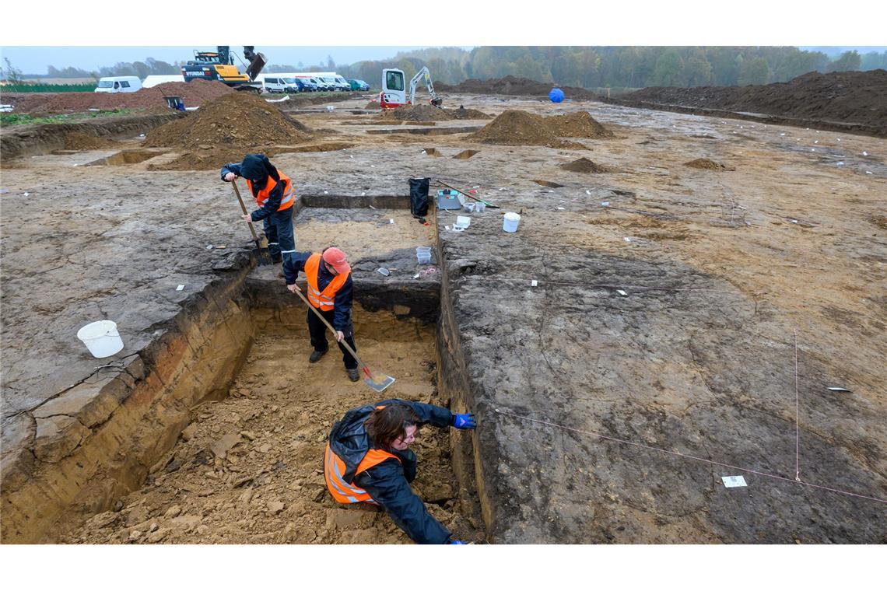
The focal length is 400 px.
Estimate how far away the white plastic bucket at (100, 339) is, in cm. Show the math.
Edges: (77, 338), (116, 323)
Physical size ≈ 31.7 cm
Size in pixels = √((116 - 77)² + (338 - 323)²) = 42 px
Depth = focal length · physical size / size in pixels = 400 · 31.7 / 42 = 301.9 cm
